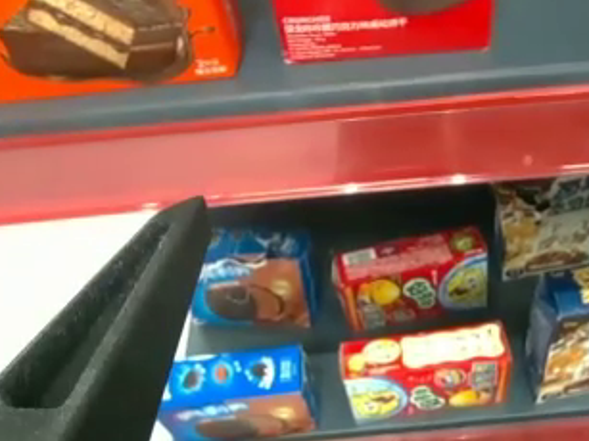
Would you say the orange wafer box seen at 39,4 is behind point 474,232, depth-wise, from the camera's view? No.
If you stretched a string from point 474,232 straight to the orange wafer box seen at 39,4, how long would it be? About 0.421 metres.
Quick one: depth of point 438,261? About 0.580 metres.
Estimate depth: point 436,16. About 0.274 metres.
